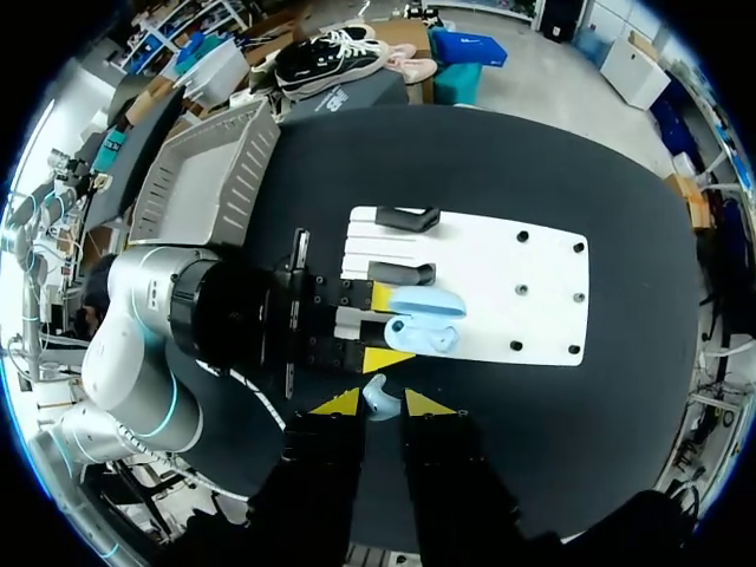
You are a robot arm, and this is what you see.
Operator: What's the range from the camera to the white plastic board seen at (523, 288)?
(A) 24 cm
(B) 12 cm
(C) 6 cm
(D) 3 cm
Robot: A
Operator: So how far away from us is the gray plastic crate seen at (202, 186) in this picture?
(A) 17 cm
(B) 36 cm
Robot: B
